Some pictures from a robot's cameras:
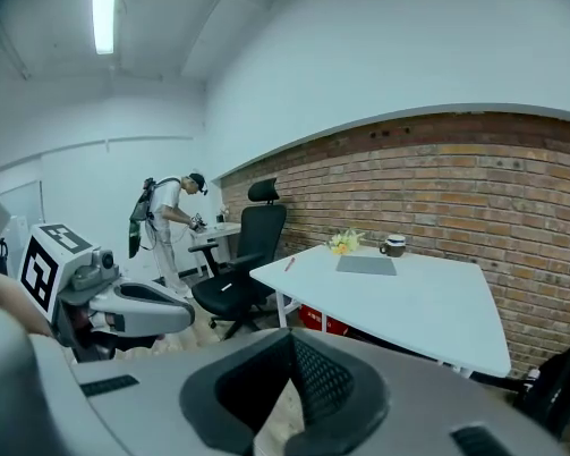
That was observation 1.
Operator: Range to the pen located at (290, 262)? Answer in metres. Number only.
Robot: 0.744
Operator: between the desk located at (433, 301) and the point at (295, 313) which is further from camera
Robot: point at (295, 313)
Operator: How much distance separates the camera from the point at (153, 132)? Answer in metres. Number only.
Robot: 1.983
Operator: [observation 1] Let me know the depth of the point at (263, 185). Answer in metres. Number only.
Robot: 1.366
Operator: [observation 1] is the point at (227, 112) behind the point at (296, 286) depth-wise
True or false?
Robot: True
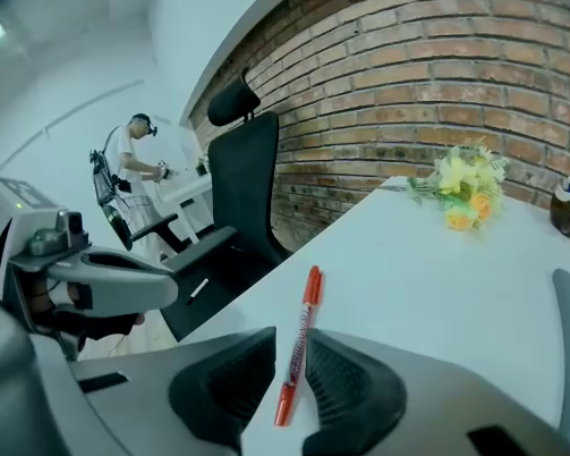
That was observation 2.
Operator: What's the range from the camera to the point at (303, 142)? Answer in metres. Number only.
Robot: 0.742
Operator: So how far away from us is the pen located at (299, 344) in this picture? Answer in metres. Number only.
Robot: 0.117
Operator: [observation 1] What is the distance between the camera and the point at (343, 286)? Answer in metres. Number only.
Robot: 0.499
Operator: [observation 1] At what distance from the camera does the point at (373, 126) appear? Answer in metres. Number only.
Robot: 0.865
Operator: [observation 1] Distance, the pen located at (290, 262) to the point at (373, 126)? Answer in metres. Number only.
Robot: 0.901
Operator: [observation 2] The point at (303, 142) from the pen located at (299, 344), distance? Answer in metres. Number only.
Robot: 0.791
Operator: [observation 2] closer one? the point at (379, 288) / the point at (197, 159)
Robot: point at (379, 288)
